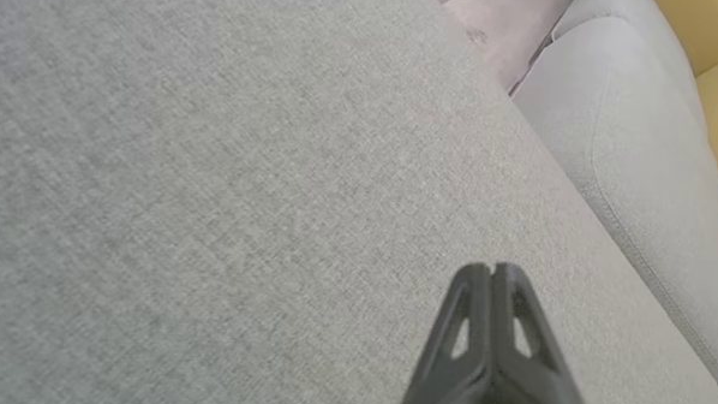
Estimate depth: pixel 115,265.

15.3 cm

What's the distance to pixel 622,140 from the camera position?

72.7 cm

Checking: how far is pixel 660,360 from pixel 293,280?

28.5 cm

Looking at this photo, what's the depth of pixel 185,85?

19.3 cm

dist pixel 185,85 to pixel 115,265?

6.5 cm

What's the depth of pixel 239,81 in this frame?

21.0 cm

